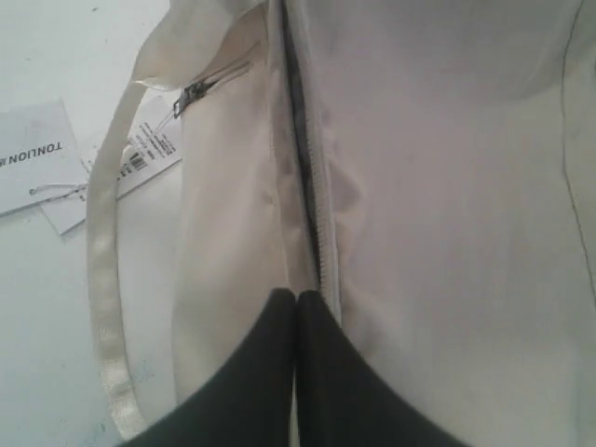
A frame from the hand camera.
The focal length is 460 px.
### Would you say pixel column 126, row 389 lies more than 10 cm from where the camera is?
yes

### Could you estimate how far pixel column 289, row 341 is from the camera?
9.3 cm

### Pixel column 27, row 229 — depth?
30.1 cm

### camera to pixel column 106, row 307 distance pls
29.7 cm

### how far is it pixel column 289, row 341 to pixel column 106, row 307
24.1 cm

